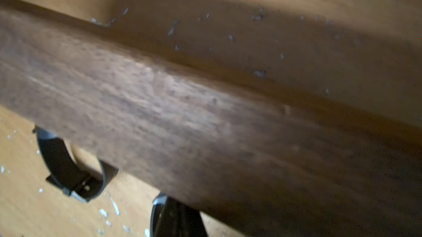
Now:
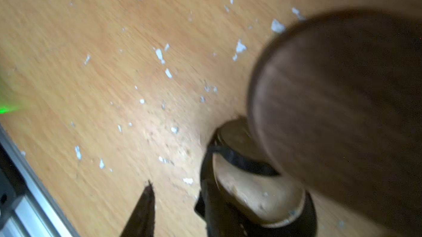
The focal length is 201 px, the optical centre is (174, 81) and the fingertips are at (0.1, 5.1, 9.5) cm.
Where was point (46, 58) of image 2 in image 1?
out of view
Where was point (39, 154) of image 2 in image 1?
out of view
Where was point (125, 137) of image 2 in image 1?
[14, 143]
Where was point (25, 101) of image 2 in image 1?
out of view
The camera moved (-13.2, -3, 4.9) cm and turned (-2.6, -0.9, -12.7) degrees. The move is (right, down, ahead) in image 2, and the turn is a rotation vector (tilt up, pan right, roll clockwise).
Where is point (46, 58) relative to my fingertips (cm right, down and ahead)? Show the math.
Same point in image 1: out of view, so can't triangulate
Depth: about 19.0 cm
Right of the camera = (x - centre x) * depth / focal length = (46 - 174) * 19.0 / 201 = -12.1 cm
Down from the camera = (y - centre y) * depth / focal length = (58 - 81) * 19.0 / 201 = -2.2 cm
From the fingertips = (right, down, depth) - fingertips = (-12.1, -2.2, 19.0) - (0.1, 5.1, 9.5) = (-12.2, -7.3, 9.5) cm
Would the fingertips close on that exact spot? no
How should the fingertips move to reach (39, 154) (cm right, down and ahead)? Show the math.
Same point in image 1: out of view, so can't triangulate
Depth: about 19.2 cm
Right of the camera: about -12.9 cm
Down from the camera: about 6.5 cm
From the fingertips = (right, down, depth) - fingertips = (-12.9, 6.5, 19.2) - (0.1, 5.1, 9.5) = (-13.0, 1.4, 9.7) cm
Would the fingertips close on that exact spot? no
